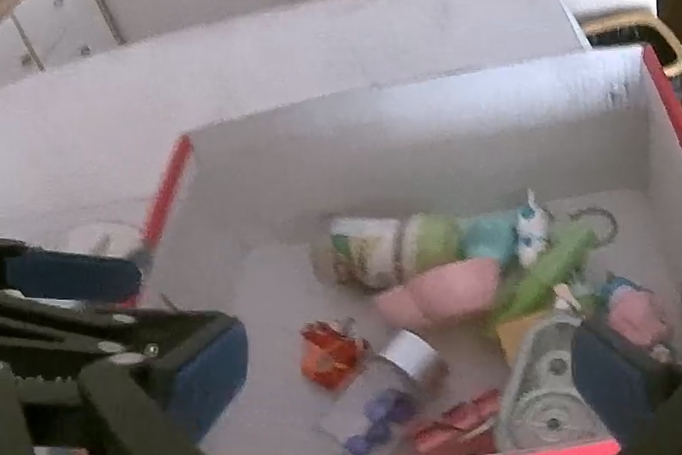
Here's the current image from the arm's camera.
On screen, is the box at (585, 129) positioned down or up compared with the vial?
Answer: up
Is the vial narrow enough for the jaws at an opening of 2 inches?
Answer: yes
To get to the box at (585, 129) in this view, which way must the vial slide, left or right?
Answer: right
